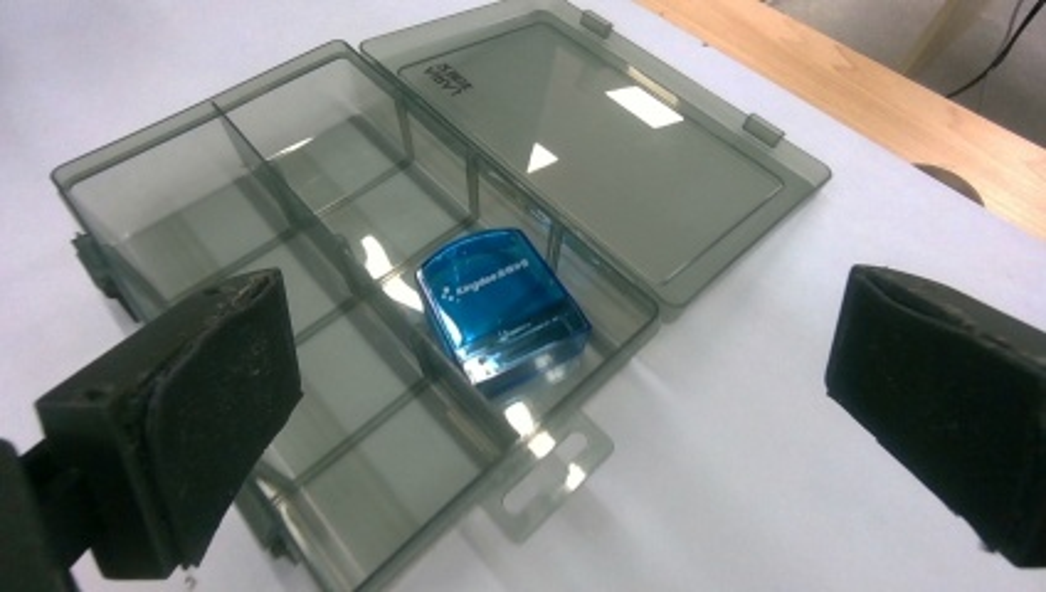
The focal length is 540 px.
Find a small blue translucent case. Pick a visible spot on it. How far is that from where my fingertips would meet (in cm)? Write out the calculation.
Where the fingertips would meet: pixel (564, 327), depth ≈ 11.2 cm
Small blue translucent case: pixel (506, 316), depth ≈ 19.6 cm
Ahead = object depth − fingertip depth = 19.6 − 11.2 = 8.4 cm
Right of the fingertips ≈ -1.4 cm
Down from the fingertips ≈ 0.1 cm
Total distance = √(ahead² + right² + down²) = √(8.4² + (-1.4)² + 0.1²) = 8.5 cm
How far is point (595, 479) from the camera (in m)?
0.190
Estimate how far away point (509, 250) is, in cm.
21.1
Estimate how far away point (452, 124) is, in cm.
23.3
